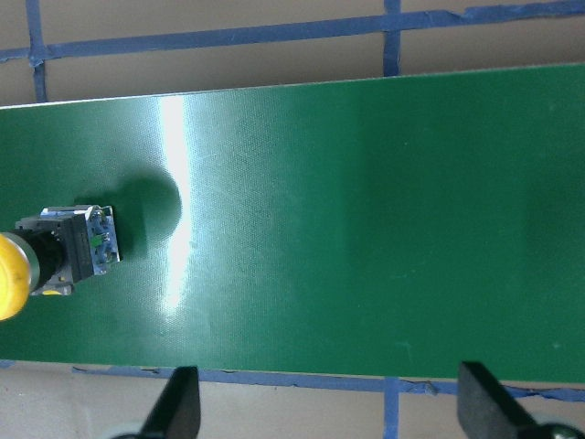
Need depth of the yellow-capped button from the camera. In millimeters, please. Roughly is fine.
183mm
The yellow-capped button: left or right of the hand?
Left
